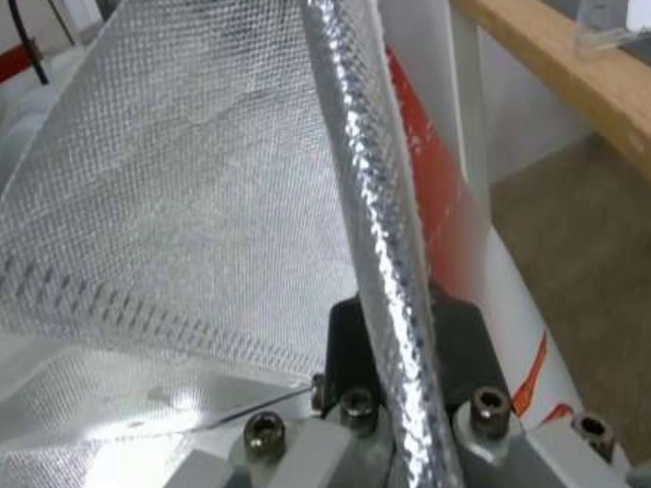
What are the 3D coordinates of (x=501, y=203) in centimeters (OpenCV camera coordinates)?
(52.5, -9.0, 140.2)

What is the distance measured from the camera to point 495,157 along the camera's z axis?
1457 millimetres

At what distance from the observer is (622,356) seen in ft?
3.13

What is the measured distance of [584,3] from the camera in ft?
1.11

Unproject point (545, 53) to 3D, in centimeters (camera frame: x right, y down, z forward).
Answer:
(15.5, -10.1, 33.0)

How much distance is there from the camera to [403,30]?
1.29m

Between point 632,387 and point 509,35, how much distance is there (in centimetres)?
77.4

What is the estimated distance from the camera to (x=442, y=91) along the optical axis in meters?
1.39

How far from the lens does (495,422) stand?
0.09 metres

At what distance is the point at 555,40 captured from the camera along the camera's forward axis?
1.099 ft

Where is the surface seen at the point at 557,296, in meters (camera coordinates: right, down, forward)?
(0.560, 0.095, 1.116)

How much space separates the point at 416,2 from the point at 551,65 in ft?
3.31

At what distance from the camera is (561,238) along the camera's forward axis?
48.10 inches

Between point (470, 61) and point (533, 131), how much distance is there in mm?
684

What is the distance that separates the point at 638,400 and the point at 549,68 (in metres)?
0.78

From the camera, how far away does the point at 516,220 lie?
4.369ft
